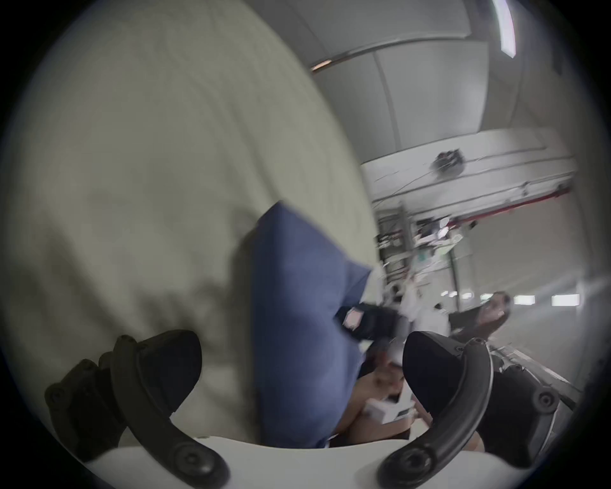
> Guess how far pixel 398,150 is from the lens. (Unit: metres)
1.62
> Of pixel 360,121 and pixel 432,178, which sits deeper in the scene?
pixel 432,178
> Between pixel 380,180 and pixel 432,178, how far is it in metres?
0.77
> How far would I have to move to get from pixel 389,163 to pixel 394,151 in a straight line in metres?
0.81
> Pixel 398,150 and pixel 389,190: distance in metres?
0.75
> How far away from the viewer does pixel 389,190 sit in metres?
2.30
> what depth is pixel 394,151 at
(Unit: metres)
1.64
